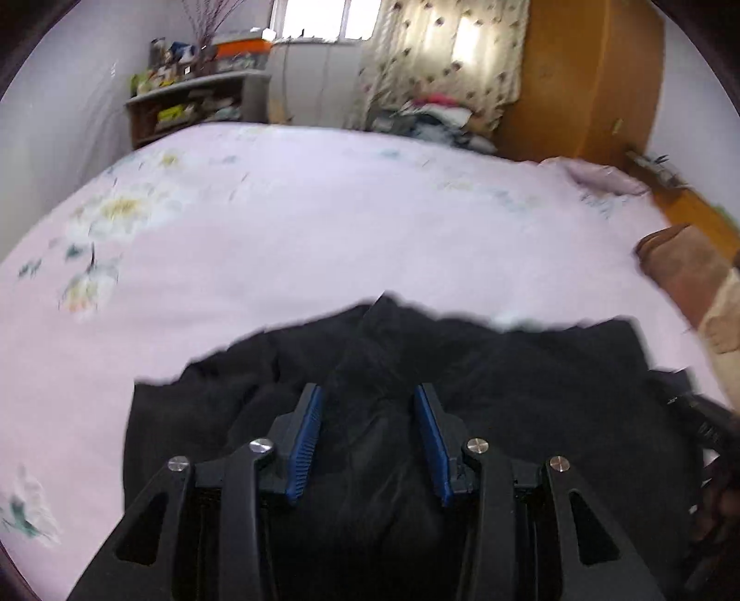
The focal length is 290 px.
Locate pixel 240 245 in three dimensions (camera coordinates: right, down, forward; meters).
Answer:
(-0.125, -0.072, 0.258)

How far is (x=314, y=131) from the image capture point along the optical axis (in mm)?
719

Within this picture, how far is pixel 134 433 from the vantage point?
114mm

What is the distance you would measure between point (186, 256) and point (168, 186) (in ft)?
0.693

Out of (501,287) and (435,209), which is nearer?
(501,287)

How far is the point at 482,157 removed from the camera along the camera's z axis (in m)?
0.838

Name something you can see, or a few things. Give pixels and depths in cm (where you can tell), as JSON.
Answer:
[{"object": "wooden wardrobe", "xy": [587, 78]}, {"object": "cluttered shelf", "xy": [194, 102], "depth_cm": 96.7}, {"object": "pink bed sheet", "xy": [324, 222], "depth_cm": 31.3}, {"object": "large black garment", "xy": [508, 370]}]

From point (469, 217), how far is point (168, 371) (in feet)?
1.417

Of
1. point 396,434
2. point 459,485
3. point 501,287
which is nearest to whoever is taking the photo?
point 459,485

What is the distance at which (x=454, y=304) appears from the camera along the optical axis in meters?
0.259

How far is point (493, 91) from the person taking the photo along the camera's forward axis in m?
1.172

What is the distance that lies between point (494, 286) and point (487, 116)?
1.683m

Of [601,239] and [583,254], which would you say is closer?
[583,254]

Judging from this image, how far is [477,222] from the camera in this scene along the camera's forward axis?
1.313ft

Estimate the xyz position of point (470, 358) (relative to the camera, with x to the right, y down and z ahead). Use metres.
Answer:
(0.065, 0.025, 0.167)

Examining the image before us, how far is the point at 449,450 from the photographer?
0.079 metres

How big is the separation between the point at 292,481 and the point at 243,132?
2.855ft

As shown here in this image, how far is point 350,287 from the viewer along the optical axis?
0.813 ft
